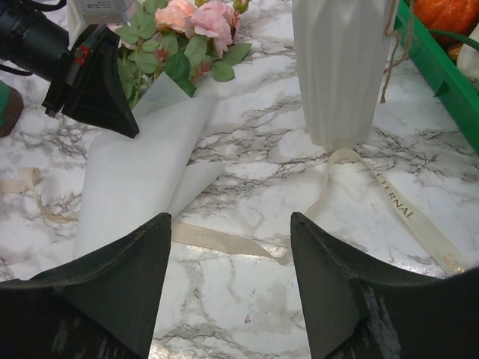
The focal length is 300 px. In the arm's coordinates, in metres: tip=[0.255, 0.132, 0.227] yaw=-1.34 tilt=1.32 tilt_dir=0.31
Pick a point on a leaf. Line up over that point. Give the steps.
Leaf: at (236, 52)
Where the gripper would land: (289, 274)
Gap right in the picture ~ -0.056 m
Gap up in the picture ~ 0.348 m
Picture right, in the arm's axes = (cos(yaw), sin(yaw)) = (cos(-1.34), sin(-1.34)) = (0.229, -0.973)
Picture up, in the arm's axes = (-sin(yaw), cos(yaw)) = (0.973, 0.229)
Move = gap right * picture right + gap up * picture up = -0.056 * (0.229, -0.973) + 0.348 * (0.973, 0.229) = (0.326, 0.134) m
Target = tip + move = (0.255, 0.132) + (0.326, 0.134) = (0.581, 0.266) m
Length of the move = sqrt(0.326**2 + 0.134**2) = 0.352 m
Lined up before moving (within 0.02 m)? 0.352 >= 0.02, so no
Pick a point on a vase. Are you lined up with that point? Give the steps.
Vase: at (341, 41)
Where the gripper would land: (289, 274)
Gap right in the picture ~ 0.075 m
Gap up in the picture ~ 0.140 m
Picture right, in the arm's axes = (cos(yaw), sin(yaw)) = (cos(-1.34), sin(-1.34)) = (0.229, -0.973)
Picture up, in the arm's axes = (-sin(yaw), cos(yaw)) = (0.973, 0.229)
Move = gap right * picture right + gap up * picture up = 0.075 * (0.229, -0.973) + 0.140 * (0.973, 0.229) = (0.153, -0.041) m
Target = tip + move = (0.255, 0.132) + (0.153, -0.041) = (0.408, 0.091) m
Length of the move = sqrt(0.153**2 + (-0.041)**2) = 0.158 m
Lined up (within 0.02 m)? 0.158 >= 0.02, so no
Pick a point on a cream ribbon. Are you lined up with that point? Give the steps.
Cream ribbon: at (450, 258)
Where the gripper would land: (289, 274)
Gap right in the picture ~ 0.165 m
Gap up in the picture ~ 0.008 m
Picture right, in the arm's axes = (cos(yaw), sin(yaw)) = (cos(-1.34), sin(-1.34)) = (0.229, -0.973)
Picture up, in the arm's axes = (-sin(yaw), cos(yaw)) = (0.973, 0.229)
Move = gap right * picture right + gap up * picture up = 0.165 * (0.229, -0.973) + 0.008 * (0.973, 0.229) = (0.046, -0.159) m
Target = tip + move = (0.255, 0.132) + (0.046, -0.159) = (0.301, -0.027) m
Length of the move = sqrt(0.046**2 + (-0.159)**2) = 0.166 m
Lined up (within 0.02 m)? 0.166 >= 0.02, so no
